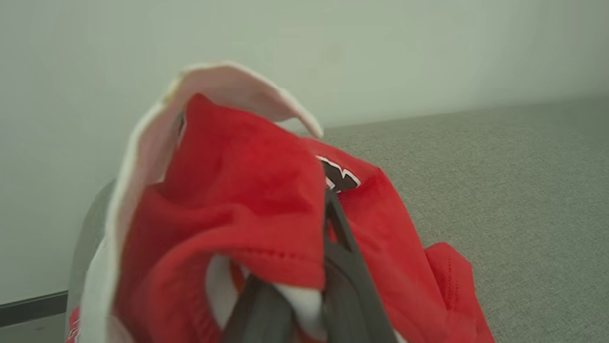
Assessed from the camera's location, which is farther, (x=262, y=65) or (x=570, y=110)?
(x=570, y=110)

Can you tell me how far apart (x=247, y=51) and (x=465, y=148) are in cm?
24.5

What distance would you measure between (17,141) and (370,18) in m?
0.385

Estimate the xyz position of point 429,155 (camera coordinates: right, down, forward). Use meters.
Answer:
(0.123, -0.016, 0.344)

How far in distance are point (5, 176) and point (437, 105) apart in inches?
20.66

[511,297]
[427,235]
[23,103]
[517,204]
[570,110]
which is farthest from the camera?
[570,110]

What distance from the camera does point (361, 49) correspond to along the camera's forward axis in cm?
39.8

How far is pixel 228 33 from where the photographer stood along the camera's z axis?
0.353 m

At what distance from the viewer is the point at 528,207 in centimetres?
29.2

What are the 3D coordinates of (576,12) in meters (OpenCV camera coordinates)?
(0.343, -0.202, 0.428)

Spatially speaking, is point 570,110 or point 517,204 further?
point 570,110

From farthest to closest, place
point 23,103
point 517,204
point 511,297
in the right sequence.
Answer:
point 23,103 → point 517,204 → point 511,297

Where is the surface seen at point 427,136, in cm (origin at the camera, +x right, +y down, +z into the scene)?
(13.1, -3.8, 37.5)

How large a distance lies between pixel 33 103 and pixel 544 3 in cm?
56.6

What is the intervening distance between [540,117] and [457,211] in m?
0.257

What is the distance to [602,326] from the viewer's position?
0.212 metres

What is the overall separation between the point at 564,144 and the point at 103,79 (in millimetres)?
496

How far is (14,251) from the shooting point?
1.521 ft

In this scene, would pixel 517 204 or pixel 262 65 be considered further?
pixel 262 65

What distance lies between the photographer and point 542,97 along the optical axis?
518 mm

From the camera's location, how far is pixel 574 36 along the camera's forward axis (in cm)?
45.4

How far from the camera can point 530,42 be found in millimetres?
443

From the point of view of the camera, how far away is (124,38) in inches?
13.07
